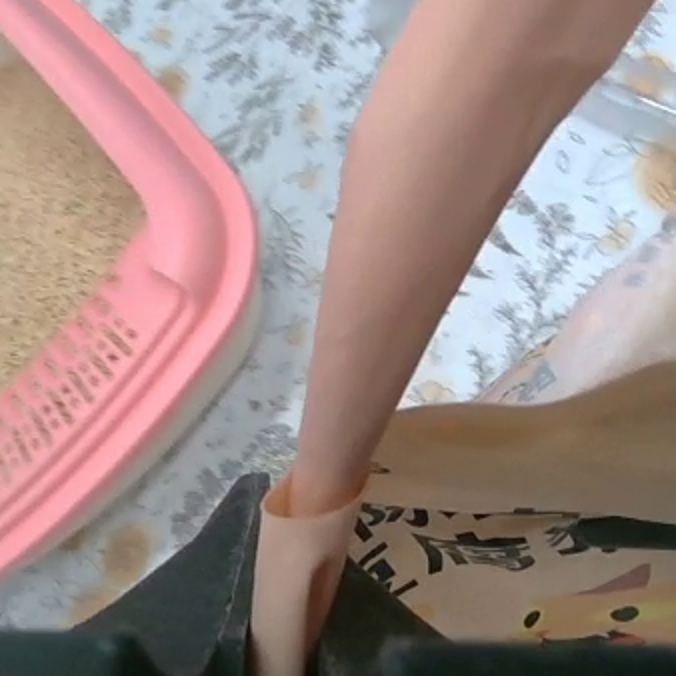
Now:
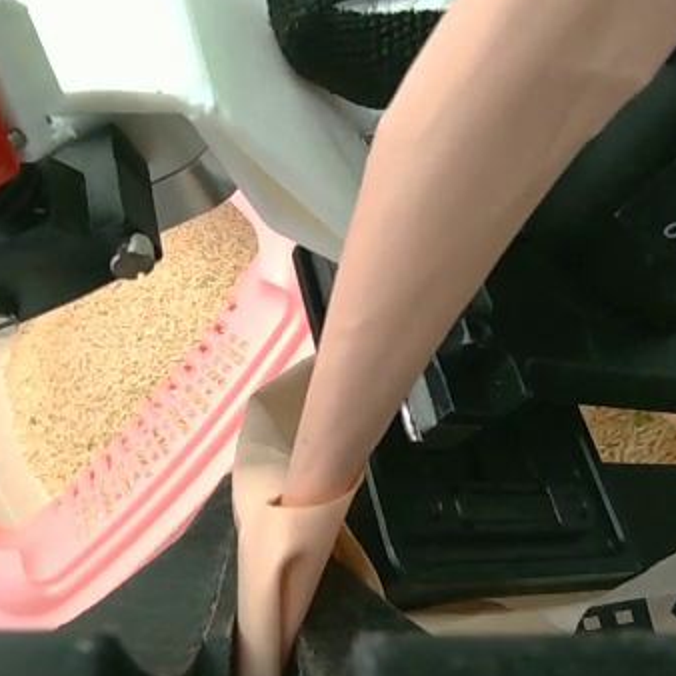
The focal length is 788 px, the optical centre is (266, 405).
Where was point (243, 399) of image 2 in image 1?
[129, 392]
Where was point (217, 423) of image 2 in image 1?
[105, 412]
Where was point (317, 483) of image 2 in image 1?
moved
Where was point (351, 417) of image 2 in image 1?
moved
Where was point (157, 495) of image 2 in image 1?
[38, 484]
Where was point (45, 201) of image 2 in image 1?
moved
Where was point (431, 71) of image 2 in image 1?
moved
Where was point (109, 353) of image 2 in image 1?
out of view
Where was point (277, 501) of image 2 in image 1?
moved
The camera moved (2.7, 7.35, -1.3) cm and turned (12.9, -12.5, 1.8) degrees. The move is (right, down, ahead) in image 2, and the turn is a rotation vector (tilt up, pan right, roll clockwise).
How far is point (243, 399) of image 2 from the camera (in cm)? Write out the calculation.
Same point in image 1: (129, 392)
Lens distortion: small
Corrected for the turn = (129, 392) rotated by (-12.9, 12.5, -1.8) degrees = (304, 573)
Disparity in y = 573 − 399 = 174 px
Pixels from centre = 573 − 405 = 168 px
Depth = (focal length × move down − pixels from centre × move ahead) / disparity = (788 × 7.35 − 168 × (-1.3)) / 174 = (5791.8 − (-218.4)) / 174 = 6010.2 / 174 = 34.5 cm
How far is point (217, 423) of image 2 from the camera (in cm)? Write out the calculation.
Same point in image 1: (105, 412)
Lens distortion: small
Corrected for the turn = (105, 412) rotated by (-12.9, 12.5, -1.8) degrees = (281, 594)
Disparity in y = 594 − 423 = 171 px
Pixels from centre = 594 − 405 = 189 px
Depth = (focal length × move down − pixels from centre × move ahead) / disparity = (788 × 7.35 − 189 × (-1.3)) / 171 = (5791.8 − (-245.7)) / 171 = 6037.5 / 171 = 35.3 cm
